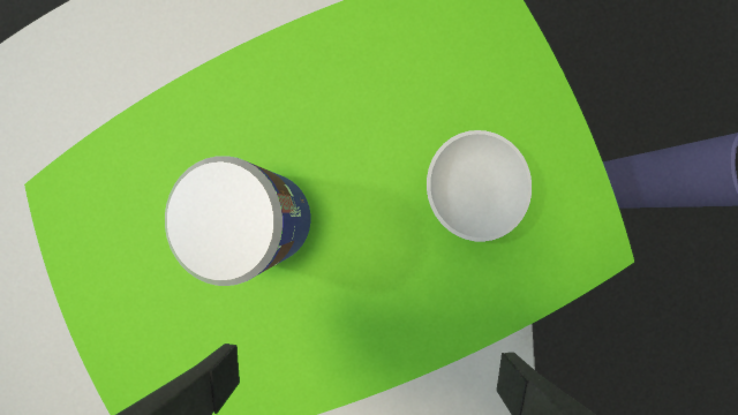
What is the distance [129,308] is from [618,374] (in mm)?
1447

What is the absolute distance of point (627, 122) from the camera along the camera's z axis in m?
1.077

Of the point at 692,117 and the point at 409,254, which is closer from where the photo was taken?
the point at 409,254

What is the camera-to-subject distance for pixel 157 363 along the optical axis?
1.008 feet

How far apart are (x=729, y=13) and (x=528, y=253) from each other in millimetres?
2064

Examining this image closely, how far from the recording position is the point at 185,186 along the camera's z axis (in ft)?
0.653

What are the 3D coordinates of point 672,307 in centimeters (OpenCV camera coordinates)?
(113.6, 37.3, 106.9)

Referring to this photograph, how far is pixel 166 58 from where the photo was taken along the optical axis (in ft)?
1.020

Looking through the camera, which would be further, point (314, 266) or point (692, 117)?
point (692, 117)

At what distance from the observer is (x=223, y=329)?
30.8 centimetres

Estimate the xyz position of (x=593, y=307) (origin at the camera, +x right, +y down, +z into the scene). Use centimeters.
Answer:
(73.7, 32.8, 107.0)

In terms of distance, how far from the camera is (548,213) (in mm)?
309

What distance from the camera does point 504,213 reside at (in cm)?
29.8

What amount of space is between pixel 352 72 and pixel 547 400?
287 millimetres

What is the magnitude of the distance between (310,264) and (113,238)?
0.199m

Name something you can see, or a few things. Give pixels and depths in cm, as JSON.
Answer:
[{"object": "bowl", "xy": [479, 186], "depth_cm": 30.5}, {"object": "can", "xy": [234, 220], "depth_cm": 19.9}]

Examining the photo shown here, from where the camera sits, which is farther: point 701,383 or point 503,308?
point 701,383

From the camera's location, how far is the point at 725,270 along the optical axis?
107.0 cm
